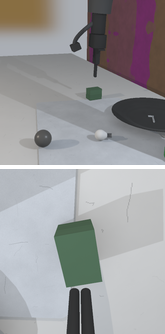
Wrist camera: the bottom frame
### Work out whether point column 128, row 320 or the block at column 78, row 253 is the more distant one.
point column 128, row 320

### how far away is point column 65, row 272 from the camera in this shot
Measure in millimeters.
159 mm

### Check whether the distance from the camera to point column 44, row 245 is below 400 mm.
yes

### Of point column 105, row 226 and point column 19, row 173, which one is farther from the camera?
point column 105, row 226

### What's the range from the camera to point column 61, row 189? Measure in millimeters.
170 mm

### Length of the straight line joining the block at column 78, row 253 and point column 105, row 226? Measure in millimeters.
52 mm

